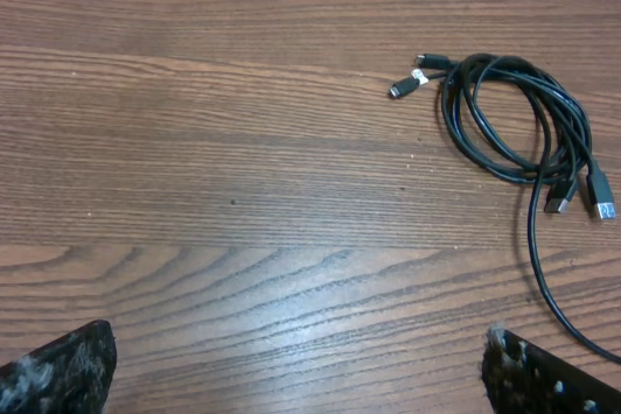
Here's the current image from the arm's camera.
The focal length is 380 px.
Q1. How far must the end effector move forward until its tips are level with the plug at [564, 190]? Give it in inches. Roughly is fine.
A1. 8 inches.

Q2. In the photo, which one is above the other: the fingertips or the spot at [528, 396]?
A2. The fingertips.

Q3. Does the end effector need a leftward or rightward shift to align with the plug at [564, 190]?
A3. Right.

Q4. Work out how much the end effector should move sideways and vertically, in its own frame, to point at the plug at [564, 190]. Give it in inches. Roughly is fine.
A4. Right: 8 inches, then down: 2 inches.

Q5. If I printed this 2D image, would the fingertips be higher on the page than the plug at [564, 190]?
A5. No.

